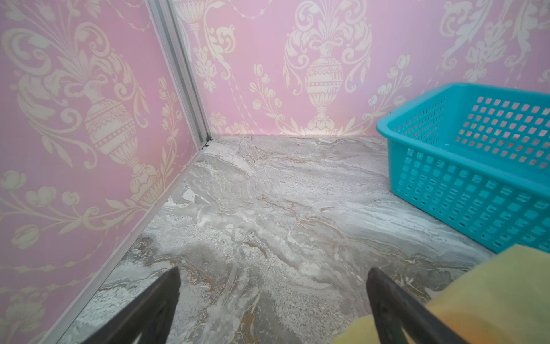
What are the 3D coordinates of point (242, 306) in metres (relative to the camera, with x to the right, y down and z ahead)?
(-0.032, 0.136, 0.205)

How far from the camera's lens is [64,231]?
0.848 feet

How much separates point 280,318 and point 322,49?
0.427 metres

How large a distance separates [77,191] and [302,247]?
12.63 inches

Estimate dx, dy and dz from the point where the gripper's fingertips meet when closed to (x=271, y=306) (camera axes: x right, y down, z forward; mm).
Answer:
(0, 84, 109)

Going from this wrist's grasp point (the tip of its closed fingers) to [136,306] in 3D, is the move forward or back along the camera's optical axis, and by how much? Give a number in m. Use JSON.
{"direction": "back", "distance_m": 0.023}

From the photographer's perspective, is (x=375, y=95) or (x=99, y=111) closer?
(x=99, y=111)

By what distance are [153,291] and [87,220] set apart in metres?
0.307

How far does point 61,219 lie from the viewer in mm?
255

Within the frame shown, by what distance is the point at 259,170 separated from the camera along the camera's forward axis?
0.382 m

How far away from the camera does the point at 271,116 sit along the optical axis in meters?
0.494

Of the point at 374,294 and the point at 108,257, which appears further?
the point at 108,257

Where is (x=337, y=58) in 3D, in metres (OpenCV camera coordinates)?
(0.132, -0.212, 0.396)

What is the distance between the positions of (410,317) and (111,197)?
402 mm

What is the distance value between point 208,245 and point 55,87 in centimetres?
27.1

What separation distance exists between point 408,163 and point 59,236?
463mm

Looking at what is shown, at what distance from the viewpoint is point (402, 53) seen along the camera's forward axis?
1.219 ft

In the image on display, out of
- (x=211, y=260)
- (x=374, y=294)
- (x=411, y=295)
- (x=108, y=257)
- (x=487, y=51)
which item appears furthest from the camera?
(x=487, y=51)

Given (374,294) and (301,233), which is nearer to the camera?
(374,294)

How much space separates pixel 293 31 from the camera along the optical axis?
384 mm

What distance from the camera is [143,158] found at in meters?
0.376

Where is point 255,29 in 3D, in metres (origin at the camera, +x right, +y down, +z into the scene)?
(-0.036, -0.266, 0.394)

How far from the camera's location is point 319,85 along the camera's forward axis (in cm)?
43.2

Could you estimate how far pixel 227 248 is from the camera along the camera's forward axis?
259 mm

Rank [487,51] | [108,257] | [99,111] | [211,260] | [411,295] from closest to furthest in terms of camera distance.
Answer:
[411,295]
[211,260]
[99,111]
[108,257]
[487,51]

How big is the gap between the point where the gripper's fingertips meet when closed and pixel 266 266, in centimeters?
15.4

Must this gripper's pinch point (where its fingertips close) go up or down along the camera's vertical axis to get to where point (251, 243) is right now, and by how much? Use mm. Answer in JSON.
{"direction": "down", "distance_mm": 43}
